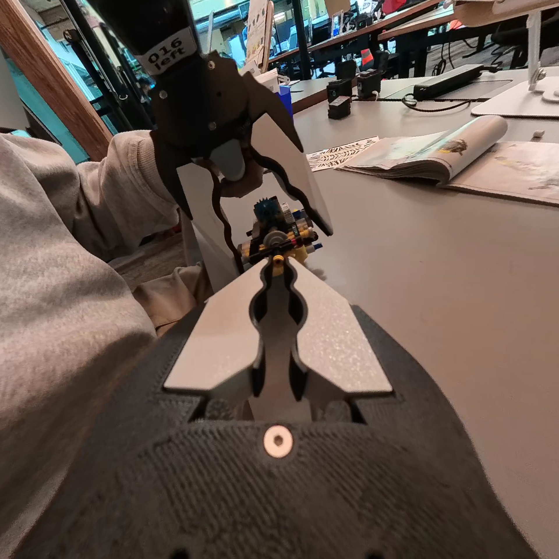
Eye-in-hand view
Of the two, the assembly at (277, 239) and the grey table at (423, 272), the farther is the grey table.
Of the open instruction booklet at (447, 160) and the surface at (5, 168), nearest the camera position is the surface at (5, 168).
Between the surface at (251, 203) and the surface at (391, 109), the object deeper in the scene is the surface at (391, 109).
The surface at (408, 400) sits 2.4 inches from the camera.
The difference in camera distance, the surface at (51, 50) minus the surface at (121, 137), is 42.0 inches.
The estimated depth of the surface at (189, 67) from the camera is 6.6 inches.
